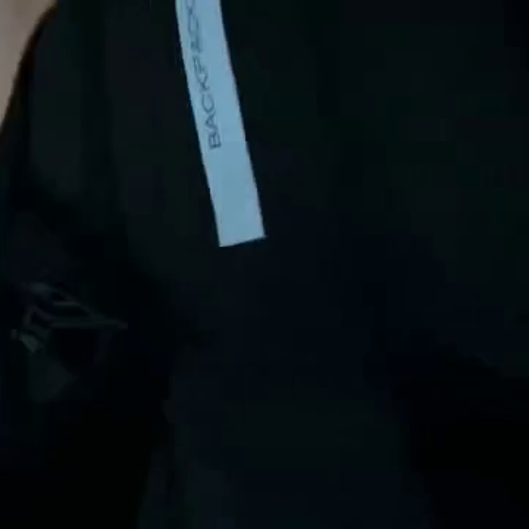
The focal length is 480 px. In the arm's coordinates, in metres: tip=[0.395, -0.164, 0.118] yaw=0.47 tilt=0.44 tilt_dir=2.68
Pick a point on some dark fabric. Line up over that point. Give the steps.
Dark fabric: pixel (481, 350)
Going straight down, the gripper lands at: (290, 334)
Offset right in the picture ≈ 0.052 m
Offset up in the picture ≈ -0.003 m
Picture right, in the arm's axes = (cos(yaw), sin(yaw)) = (cos(0.47), sin(0.47)) = (0.892, 0.453)
Picture up, in the arm's axes = (-sin(yaw), cos(yaw)) = (-0.453, 0.892)
Move = offset right × picture right + offset up × picture up = 0.052 × (0.892, 0.453) + (-0.003) × (-0.453, 0.892) = (0.048, 0.021) m
Target = tip + move = (0.395, -0.164) + (0.048, 0.021) = (0.443, -0.143) m
Distance to move = √(0.048² + 0.021²) = 0.052 m
Already lined up (within 0.02 m)? 0.052 ≥ 0.02, so no
